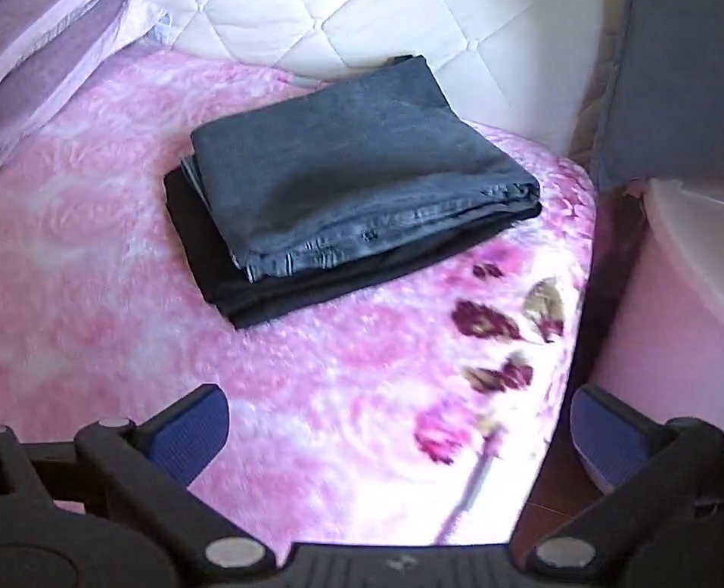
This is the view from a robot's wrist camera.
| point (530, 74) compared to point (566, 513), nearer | point (530, 74) |
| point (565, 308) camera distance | 51.1 centimetres |
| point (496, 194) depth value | 54.0 centimetres |
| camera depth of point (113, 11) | 74.2 centimetres |
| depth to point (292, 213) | 48.0 centimetres |
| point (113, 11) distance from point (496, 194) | 65.8 centimetres |
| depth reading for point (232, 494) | 38.1 centimetres |
